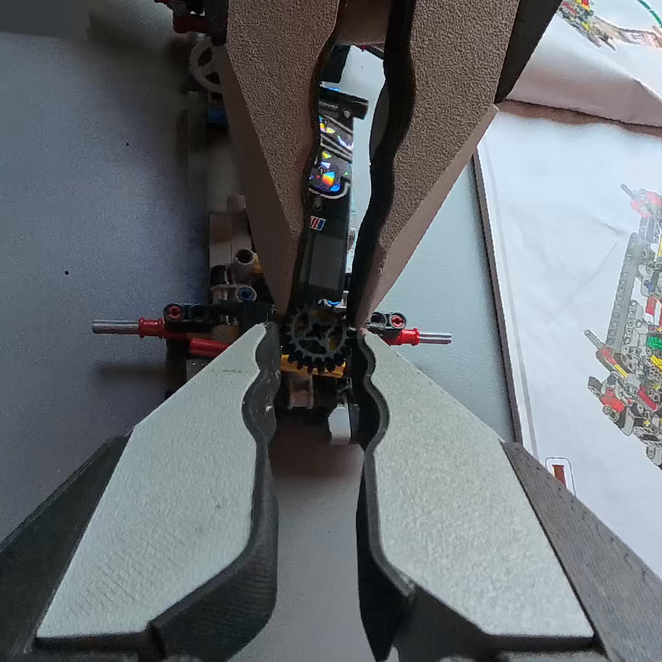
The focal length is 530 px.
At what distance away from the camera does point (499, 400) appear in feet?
0.75

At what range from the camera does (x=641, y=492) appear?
221 millimetres

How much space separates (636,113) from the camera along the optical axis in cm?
31.9

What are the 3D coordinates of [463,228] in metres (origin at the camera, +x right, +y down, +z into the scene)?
(0.065, -0.047, 0.267)

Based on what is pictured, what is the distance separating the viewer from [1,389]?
0.587 feet

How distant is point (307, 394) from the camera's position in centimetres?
16.8

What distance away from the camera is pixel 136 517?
0.08m

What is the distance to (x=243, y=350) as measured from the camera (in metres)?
0.12

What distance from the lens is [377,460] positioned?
0.09 meters

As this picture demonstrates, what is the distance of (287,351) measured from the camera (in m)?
0.15

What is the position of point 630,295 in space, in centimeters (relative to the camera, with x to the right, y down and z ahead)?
(14.8, -1.5, 26.8)

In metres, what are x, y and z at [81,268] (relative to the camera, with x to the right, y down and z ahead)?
(-0.097, -0.022, 0.207)
